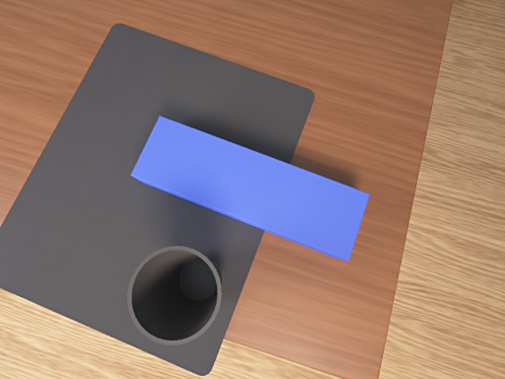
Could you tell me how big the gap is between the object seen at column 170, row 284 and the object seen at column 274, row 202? 0.047 m
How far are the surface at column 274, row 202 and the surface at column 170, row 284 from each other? 0.134 m
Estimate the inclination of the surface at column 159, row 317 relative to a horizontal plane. 84 degrees
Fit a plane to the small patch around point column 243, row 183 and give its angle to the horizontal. 0 degrees
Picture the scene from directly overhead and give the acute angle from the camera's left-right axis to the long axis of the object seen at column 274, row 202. 21 degrees
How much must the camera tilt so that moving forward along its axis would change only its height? 11 degrees
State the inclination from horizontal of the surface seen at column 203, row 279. 0 degrees
